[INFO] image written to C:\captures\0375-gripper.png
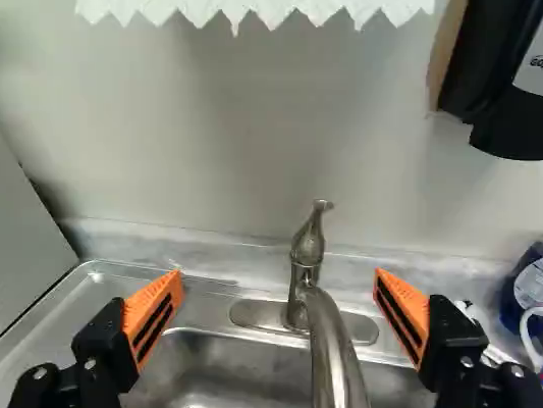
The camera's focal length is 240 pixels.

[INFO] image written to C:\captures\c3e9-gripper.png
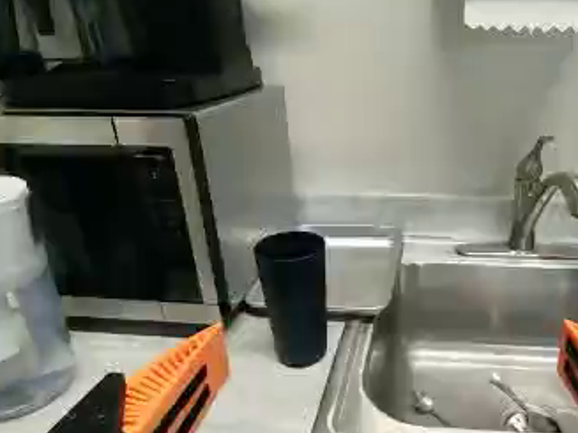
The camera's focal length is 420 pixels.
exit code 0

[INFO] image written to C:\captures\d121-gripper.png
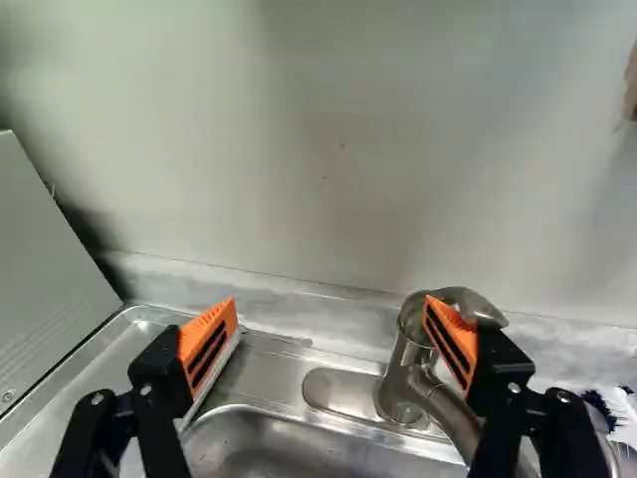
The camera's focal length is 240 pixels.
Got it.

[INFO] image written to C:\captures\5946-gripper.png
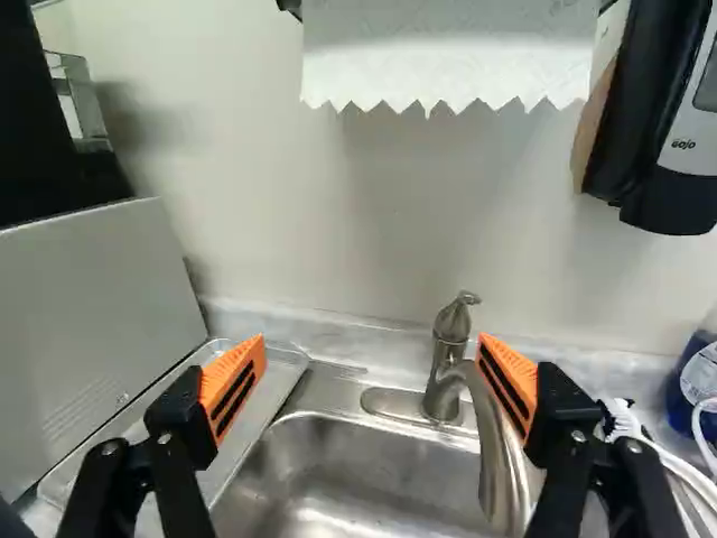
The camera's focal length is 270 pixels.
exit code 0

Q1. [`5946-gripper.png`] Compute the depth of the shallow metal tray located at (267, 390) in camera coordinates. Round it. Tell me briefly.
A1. 47 centimeters or so.

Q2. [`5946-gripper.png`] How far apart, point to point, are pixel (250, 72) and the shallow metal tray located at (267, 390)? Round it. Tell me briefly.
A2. That's roughly 50 centimeters.

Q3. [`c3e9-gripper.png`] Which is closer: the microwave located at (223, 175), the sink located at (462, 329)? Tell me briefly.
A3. The microwave.

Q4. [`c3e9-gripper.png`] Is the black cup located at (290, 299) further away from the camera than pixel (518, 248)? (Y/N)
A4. N

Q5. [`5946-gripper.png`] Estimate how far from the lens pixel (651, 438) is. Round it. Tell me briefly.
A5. Roughly 36 centimeters.

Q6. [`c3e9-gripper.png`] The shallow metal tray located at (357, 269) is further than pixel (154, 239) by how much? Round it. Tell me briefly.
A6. 16 centimeters farther.

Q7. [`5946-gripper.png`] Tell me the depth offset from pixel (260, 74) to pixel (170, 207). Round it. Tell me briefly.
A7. That's about 14 centimeters.

